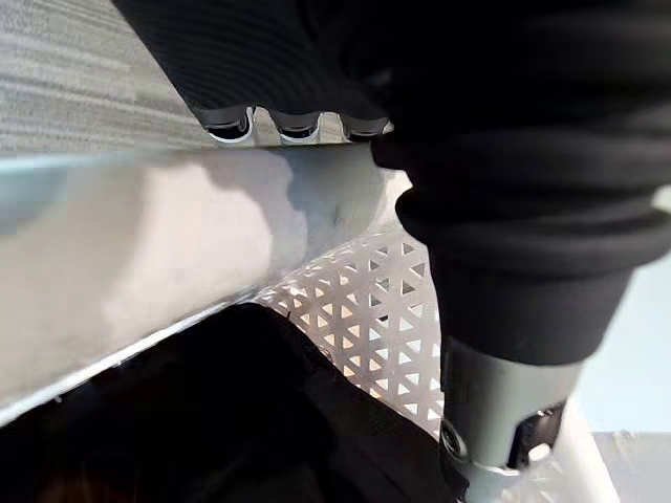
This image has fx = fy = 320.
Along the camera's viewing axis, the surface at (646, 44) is 0.04m out.
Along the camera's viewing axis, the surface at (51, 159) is 0.06m out.
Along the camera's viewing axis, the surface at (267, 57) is 0.07m out.
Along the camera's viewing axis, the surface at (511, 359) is 0.07m out.
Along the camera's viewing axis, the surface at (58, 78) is 0.56m out.
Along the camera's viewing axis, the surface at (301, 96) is 0.09m out.
